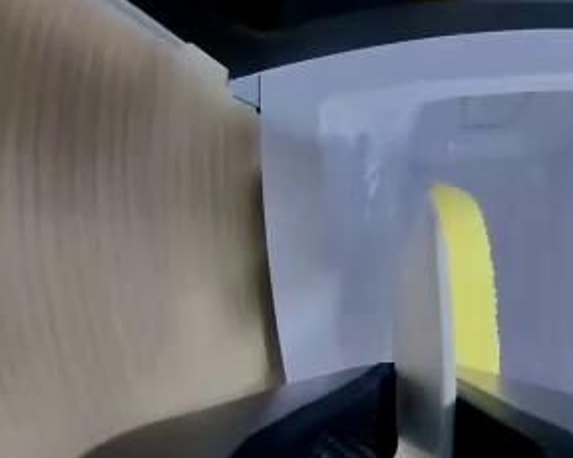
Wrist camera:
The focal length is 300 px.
Prompt: From the white plate at (418, 289), how far is pixel (402, 385)? No need to be exact.
Response: Looks like 4 centimetres.

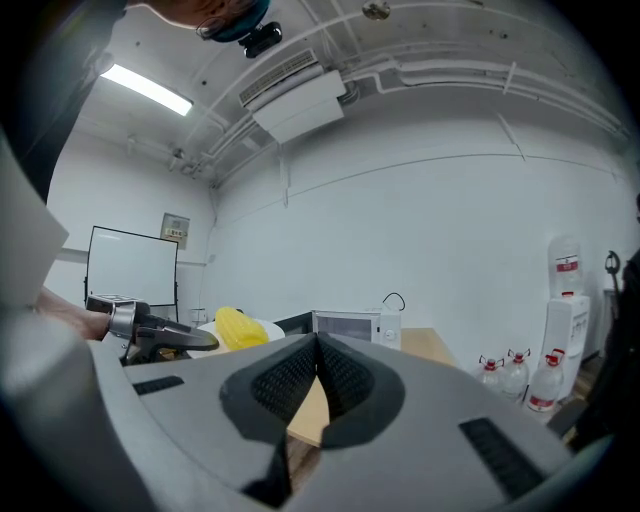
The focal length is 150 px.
Prompt: From the microwave at (344, 322), how far is pixel (384, 252)? No need to be exact.
Response: Looks like 68 centimetres.

